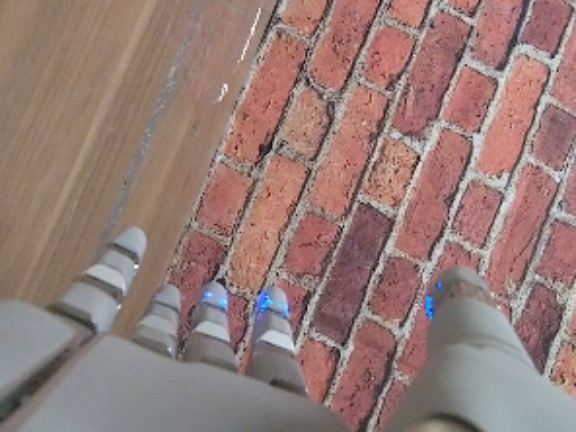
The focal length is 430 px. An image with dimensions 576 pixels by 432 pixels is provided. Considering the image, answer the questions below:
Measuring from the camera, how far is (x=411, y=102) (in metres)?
0.66

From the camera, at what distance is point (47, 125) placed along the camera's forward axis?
8.40 inches

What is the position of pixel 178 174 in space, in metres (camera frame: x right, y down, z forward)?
(-0.118, -0.039, 0.459)

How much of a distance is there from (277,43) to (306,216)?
23.6 centimetres

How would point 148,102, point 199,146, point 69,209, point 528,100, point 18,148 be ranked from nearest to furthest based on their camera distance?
point 18,148 < point 69,209 < point 148,102 < point 199,146 < point 528,100

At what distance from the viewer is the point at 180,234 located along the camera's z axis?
0.57 metres

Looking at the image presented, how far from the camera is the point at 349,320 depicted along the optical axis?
0.60 m

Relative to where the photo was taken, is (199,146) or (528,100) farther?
(528,100)

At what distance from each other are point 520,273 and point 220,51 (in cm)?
49.5

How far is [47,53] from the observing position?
0.20 meters

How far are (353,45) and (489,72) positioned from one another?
0.20 m

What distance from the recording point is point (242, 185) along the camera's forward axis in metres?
0.61

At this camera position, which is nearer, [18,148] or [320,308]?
[18,148]

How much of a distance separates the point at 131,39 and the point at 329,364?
45.2cm

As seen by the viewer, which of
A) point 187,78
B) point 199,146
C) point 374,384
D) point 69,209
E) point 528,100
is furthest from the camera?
point 528,100

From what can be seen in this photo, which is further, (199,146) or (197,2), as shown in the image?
(199,146)

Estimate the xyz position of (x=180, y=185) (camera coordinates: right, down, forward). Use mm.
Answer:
(-124, -30, 488)

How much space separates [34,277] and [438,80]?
23.64 inches

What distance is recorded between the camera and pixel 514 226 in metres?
0.65

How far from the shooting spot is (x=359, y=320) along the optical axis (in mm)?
597

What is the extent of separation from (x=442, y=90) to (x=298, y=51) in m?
0.22

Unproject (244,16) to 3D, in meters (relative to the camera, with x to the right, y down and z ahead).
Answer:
(-0.051, -0.202, 0.502)

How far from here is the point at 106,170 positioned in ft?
0.96
